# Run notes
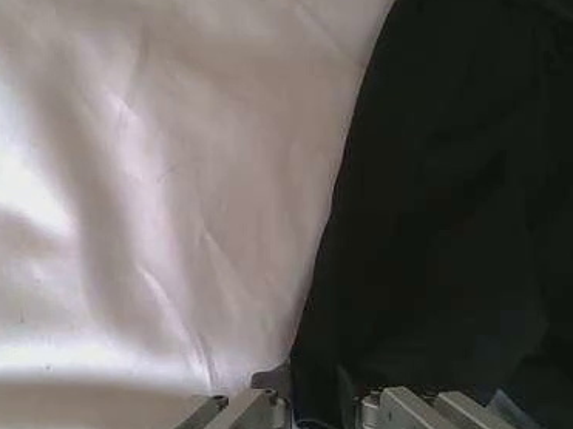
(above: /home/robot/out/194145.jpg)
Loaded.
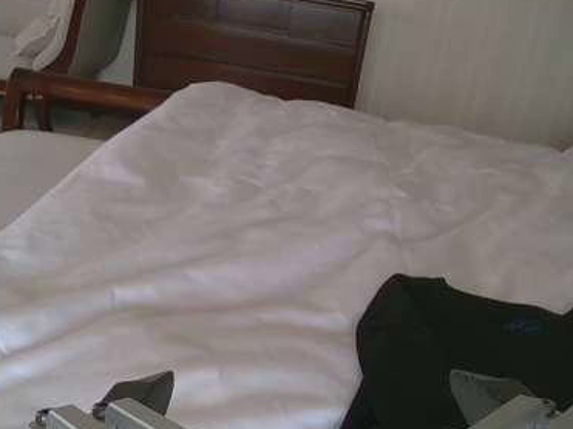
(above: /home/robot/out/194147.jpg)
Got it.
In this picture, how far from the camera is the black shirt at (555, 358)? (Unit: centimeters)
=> About 60.2 cm.
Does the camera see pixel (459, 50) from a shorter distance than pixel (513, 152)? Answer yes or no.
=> No.
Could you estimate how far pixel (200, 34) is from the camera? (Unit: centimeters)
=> About 305.1 cm.
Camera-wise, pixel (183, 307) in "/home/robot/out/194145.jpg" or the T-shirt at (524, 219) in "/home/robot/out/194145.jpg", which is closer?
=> Pixel (183, 307) in "/home/robot/out/194145.jpg".
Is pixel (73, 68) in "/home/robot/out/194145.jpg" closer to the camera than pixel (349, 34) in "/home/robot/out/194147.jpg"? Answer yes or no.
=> Yes.
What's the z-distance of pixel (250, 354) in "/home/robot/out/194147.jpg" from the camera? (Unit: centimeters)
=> About 50.7 cm.
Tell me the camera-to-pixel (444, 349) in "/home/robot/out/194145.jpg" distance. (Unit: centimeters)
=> About 24.4 cm.
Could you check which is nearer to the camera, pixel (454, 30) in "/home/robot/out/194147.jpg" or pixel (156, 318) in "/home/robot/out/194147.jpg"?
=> Pixel (156, 318) in "/home/robot/out/194147.jpg".
